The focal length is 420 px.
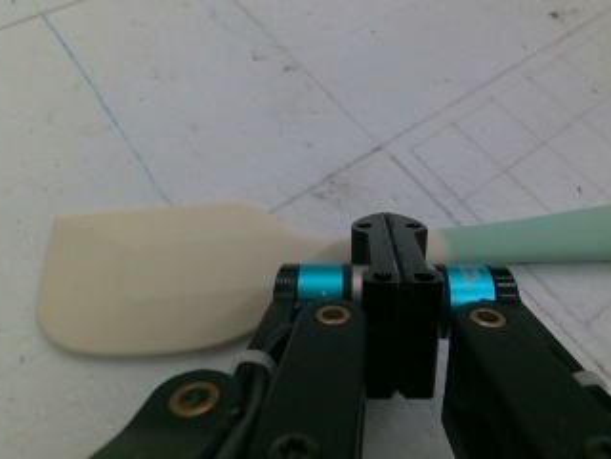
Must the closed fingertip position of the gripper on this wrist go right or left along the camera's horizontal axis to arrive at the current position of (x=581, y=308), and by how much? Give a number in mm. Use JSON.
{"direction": "right", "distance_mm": 54}

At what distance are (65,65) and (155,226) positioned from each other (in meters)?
0.079

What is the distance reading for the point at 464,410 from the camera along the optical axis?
6.4 centimetres

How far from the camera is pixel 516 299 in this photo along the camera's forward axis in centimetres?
7.6

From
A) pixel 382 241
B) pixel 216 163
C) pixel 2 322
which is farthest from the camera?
pixel 216 163

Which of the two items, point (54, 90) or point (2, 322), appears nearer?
point (2, 322)

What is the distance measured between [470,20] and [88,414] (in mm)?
184

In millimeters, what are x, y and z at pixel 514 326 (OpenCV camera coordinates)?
(34, 16, 64)

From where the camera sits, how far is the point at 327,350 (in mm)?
61

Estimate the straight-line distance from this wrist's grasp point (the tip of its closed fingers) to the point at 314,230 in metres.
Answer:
0.021

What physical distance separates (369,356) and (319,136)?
0.263 feet

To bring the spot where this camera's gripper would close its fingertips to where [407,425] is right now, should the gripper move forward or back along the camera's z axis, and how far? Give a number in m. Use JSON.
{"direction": "back", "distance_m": 0.023}

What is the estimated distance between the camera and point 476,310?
2.70 inches

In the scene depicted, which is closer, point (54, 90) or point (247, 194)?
point (247, 194)

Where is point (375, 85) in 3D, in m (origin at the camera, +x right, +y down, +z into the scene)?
(0.025, -0.052, 0.147)

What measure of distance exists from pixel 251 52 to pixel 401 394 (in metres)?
0.130

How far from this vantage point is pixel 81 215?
125 millimetres

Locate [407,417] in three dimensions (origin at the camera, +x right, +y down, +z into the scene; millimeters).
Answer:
(23, 42, 90)

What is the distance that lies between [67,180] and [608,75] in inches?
7.54

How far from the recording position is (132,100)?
0.146 meters

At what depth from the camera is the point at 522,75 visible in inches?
5.80

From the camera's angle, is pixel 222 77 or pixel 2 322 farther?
pixel 222 77

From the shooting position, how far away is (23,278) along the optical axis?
0.116 meters

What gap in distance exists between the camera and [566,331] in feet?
0.333

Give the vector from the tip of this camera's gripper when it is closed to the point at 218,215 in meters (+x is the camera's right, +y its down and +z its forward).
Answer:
(-0.045, -0.012, 0.011)

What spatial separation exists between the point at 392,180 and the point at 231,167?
50mm

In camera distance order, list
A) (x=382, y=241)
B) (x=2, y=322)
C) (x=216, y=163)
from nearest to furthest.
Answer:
(x=382, y=241)
(x=2, y=322)
(x=216, y=163)
